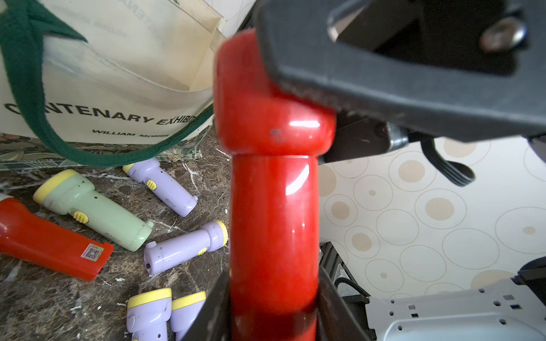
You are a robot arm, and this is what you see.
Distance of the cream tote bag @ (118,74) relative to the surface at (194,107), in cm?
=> around 8.6 centimetres
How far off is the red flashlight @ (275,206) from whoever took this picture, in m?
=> around 0.063 metres
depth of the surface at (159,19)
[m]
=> around 0.312 metres
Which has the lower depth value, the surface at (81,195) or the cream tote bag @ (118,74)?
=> the cream tote bag @ (118,74)
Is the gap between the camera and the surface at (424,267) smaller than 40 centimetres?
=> no
